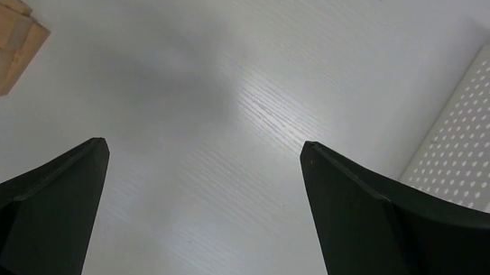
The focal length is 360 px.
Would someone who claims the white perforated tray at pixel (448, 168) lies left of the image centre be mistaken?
yes
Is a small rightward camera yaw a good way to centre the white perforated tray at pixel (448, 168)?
yes
